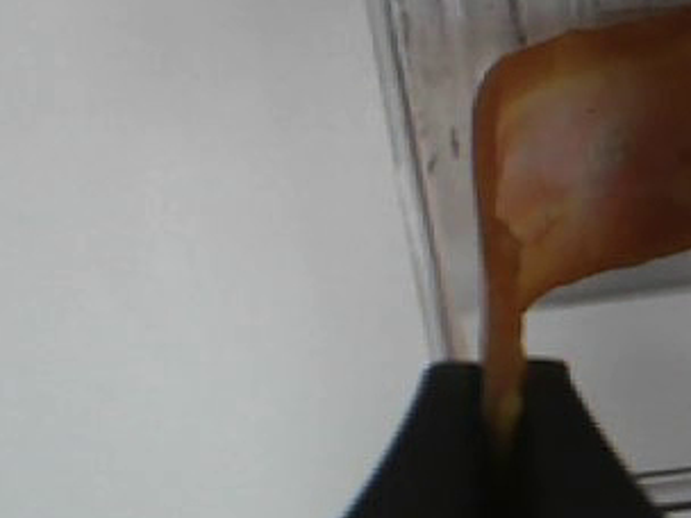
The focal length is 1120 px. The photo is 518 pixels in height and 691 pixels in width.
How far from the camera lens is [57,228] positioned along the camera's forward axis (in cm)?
21.0

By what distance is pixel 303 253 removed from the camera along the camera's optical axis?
20.7 centimetres

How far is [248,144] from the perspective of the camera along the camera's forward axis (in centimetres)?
19.8

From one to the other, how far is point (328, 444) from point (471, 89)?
79mm

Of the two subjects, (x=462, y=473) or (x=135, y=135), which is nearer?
(x=462, y=473)

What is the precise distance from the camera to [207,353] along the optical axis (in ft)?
0.721

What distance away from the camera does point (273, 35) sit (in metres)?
0.188

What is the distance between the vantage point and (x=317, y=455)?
0.228 metres

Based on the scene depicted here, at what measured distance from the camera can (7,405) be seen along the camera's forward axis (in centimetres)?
23.0

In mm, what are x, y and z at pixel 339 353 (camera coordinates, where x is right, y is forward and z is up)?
(-1, 217, -18)

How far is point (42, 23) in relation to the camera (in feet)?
0.630

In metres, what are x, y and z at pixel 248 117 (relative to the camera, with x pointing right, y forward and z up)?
(-0.017, 0.196, 0.025)

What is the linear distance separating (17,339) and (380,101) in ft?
0.275

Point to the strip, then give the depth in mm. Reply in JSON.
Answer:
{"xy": [628, 155], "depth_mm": 184}

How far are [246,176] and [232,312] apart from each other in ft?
0.092

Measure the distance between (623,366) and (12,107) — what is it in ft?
0.392

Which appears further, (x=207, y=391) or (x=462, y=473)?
(x=207, y=391)

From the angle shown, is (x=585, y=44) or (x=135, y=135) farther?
(x=135, y=135)
